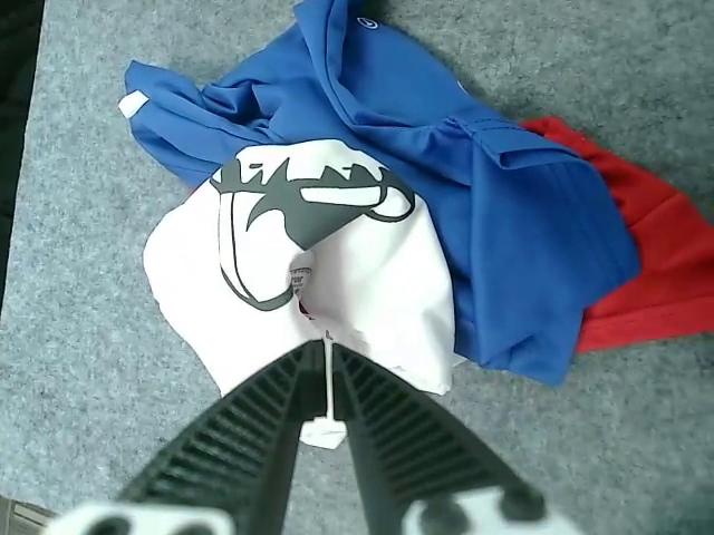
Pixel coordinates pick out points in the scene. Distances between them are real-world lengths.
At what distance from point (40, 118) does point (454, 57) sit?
0.310 meters

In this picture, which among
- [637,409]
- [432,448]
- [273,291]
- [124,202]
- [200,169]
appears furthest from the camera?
[124,202]

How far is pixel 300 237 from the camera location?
188mm

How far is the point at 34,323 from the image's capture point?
0.381 metres

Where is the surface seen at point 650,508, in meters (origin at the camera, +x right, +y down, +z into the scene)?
(0.149, 0.121, 0.253)

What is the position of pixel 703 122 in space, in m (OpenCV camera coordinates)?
(0.173, -0.073, 0.250)

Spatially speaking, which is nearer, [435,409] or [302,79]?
[435,409]

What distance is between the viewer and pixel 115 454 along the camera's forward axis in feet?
1.163

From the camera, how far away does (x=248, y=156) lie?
0.746ft

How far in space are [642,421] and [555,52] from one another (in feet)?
0.648

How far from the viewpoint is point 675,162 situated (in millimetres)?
253

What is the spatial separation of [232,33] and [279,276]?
219 mm

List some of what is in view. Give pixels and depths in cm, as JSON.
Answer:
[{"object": "red shirt", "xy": [636, 280], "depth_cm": 24.8}, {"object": "blue shirt", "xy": [446, 146], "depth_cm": 23.9}, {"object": "white printed shirt", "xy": [280, 280], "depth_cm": 19.1}]

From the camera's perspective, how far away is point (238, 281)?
0.699ft

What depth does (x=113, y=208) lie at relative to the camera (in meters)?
0.360

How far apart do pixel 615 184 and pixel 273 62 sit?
0.621 feet

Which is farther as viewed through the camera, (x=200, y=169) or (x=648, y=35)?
(x=200, y=169)

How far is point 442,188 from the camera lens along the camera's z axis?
0.794 ft
